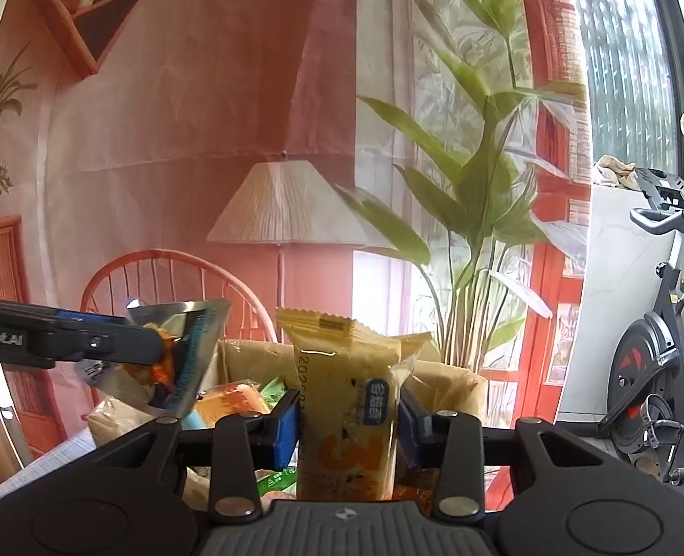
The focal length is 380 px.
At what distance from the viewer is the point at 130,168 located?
535 millimetres

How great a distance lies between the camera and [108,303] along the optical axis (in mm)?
585

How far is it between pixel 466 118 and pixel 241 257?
1.288 ft

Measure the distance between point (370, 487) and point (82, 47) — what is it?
79.9cm

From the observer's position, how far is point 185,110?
51.5cm

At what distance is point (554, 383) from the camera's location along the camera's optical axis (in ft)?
1.90

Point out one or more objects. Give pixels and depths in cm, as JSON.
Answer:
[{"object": "pouch", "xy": [185, 351], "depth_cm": 17.8}, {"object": "open cardboard box", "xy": [451, 381], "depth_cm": 33.7}, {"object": "yellow bar wrapper", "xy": [349, 413], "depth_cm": 11.7}]

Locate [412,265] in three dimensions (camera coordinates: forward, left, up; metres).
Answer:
(0.555, -0.103, 0.018)

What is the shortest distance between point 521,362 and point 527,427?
0.56m

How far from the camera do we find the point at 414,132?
513 millimetres

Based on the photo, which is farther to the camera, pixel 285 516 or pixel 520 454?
pixel 520 454

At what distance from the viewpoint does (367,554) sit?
43 mm

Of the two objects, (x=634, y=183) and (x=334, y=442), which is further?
(x=634, y=183)

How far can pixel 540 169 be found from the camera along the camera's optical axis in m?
0.51

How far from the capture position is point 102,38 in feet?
1.59

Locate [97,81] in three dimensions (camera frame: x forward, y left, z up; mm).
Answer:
(504, 426, 354)

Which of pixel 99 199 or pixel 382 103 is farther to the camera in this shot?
pixel 99 199

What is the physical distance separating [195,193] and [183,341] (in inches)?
16.50
